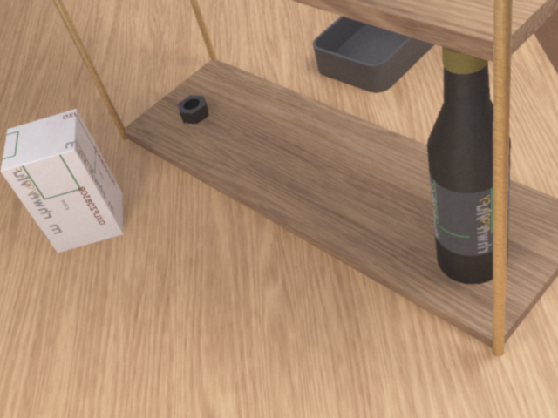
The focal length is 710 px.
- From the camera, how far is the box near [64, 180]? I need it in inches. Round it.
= 27
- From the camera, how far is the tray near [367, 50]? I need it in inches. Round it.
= 35
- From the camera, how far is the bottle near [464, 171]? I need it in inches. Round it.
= 20
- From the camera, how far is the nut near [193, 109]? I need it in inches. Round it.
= 33
